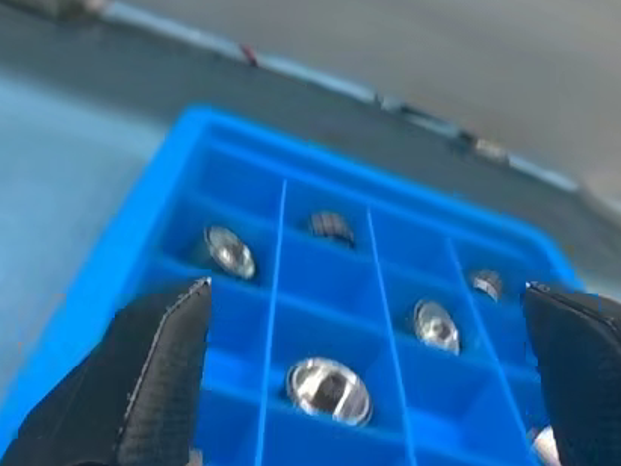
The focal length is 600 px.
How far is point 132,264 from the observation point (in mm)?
190

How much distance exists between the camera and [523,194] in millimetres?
601

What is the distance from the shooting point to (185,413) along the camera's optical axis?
0.283ft

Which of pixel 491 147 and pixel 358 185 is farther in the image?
pixel 491 147

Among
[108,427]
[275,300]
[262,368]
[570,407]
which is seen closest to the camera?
[108,427]

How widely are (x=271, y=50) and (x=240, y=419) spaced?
1.631 ft

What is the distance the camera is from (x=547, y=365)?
3.76 inches

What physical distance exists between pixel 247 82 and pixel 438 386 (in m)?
0.396

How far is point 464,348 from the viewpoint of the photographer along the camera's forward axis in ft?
0.912

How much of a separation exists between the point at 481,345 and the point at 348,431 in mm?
101

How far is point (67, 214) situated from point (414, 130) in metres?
0.430

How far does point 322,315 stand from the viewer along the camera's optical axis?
0.784 ft

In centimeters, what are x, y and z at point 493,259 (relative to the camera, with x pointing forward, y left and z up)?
(34.6, -10.6, -1.6)

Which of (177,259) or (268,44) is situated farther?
(268,44)

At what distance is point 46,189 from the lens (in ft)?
0.970

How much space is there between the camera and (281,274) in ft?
0.904

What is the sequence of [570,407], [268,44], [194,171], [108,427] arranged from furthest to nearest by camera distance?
[268,44] → [194,171] → [570,407] → [108,427]

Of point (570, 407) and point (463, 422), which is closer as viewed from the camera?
point (570, 407)

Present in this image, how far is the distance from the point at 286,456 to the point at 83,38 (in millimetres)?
446

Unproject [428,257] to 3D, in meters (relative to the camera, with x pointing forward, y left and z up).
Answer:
(0.339, -0.067, -0.014)

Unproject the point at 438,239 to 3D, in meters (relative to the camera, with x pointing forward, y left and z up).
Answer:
(0.343, -0.074, -0.004)

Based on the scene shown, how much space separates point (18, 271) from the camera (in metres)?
0.241

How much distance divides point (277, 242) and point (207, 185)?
0.063 metres
